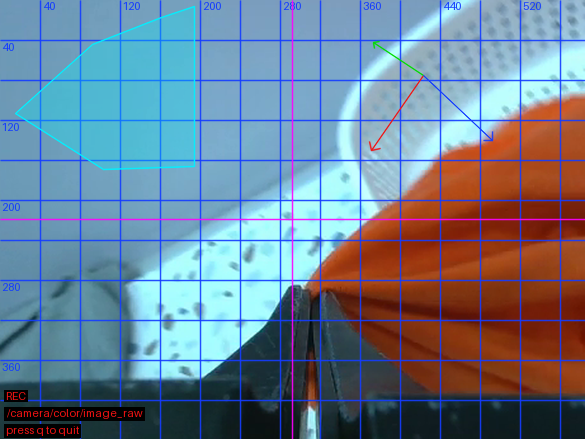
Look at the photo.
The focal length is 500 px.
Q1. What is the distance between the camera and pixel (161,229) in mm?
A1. roughly 560 millimeters

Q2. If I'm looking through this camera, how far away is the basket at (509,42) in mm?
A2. roughly 382 millimeters

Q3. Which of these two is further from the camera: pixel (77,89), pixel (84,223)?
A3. pixel (84,223)

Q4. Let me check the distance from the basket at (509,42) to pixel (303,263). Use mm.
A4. roughly 246 millimeters

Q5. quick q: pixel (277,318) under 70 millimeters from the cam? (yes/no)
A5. no

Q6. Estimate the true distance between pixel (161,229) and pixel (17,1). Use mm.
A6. roughly 270 millimeters

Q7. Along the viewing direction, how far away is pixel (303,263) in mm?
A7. roughly 448 millimeters

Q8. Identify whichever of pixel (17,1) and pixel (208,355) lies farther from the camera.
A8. pixel (208,355)

